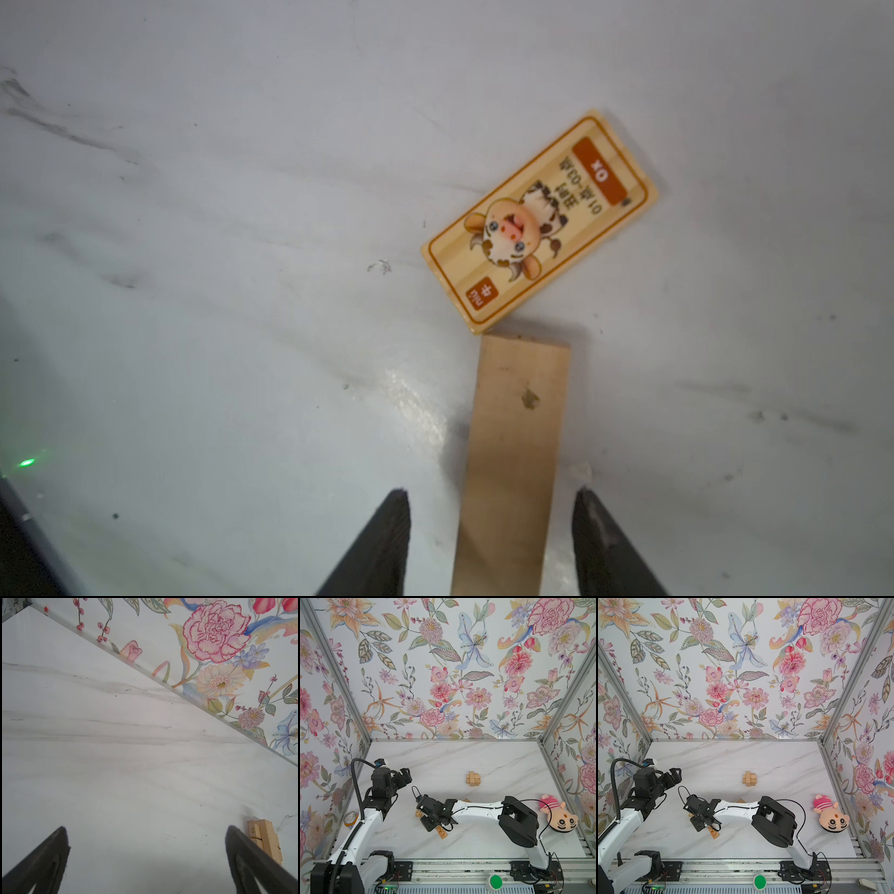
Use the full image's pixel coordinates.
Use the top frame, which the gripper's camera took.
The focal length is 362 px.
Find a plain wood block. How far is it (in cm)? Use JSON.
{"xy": [510, 422], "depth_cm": 9.9}
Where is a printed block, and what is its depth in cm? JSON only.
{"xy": [538, 221], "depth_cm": 9.7}
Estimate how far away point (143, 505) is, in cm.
13.6
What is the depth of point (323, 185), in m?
0.123
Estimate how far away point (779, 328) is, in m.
0.101
